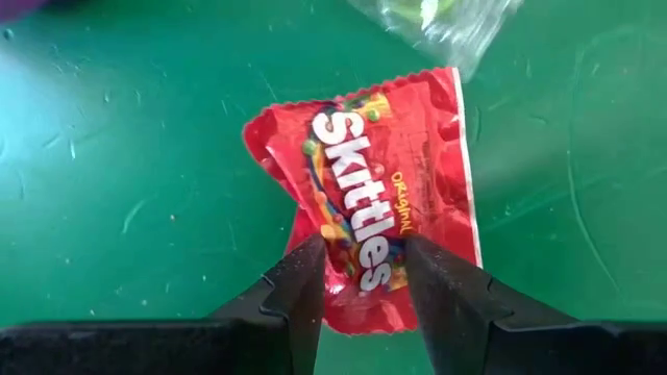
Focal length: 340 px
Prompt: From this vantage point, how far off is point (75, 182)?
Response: 13.5 cm.

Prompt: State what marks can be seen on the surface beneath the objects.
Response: Light scratches and scuffs

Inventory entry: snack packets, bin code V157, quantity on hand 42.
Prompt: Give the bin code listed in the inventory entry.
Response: The bin code is V157.

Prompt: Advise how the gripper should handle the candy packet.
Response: Grip gently to avoid crushing it.

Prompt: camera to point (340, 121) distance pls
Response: 10.4 cm.

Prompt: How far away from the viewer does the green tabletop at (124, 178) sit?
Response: 13.2 cm.

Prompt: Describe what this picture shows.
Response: A black two-fingered gripper is positioned at a small packet on a scuffed green surface, with part of a clear plastic item at the top edge.

